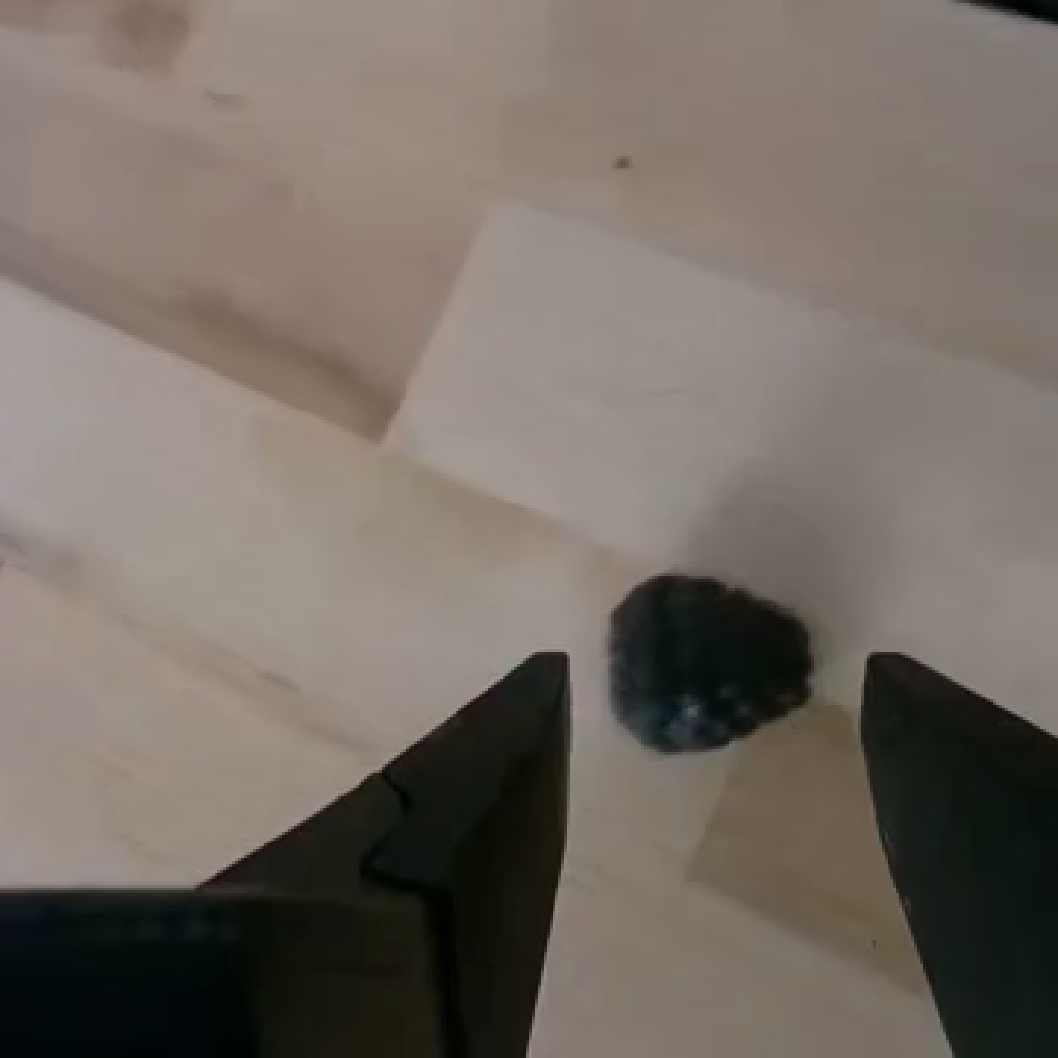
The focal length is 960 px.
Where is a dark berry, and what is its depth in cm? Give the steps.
Pixel: (706, 662)
Edges: (609, 664), (812, 664)
Span in the image = 812 - 609 = 203 px
Real span ≈ 2.6 cm
Depth = focal length * real span / span in the image = 960 * 2.6 / 203 = 12.3 cm
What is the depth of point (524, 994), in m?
0.08
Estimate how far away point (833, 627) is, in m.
0.13
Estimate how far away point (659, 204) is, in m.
0.14
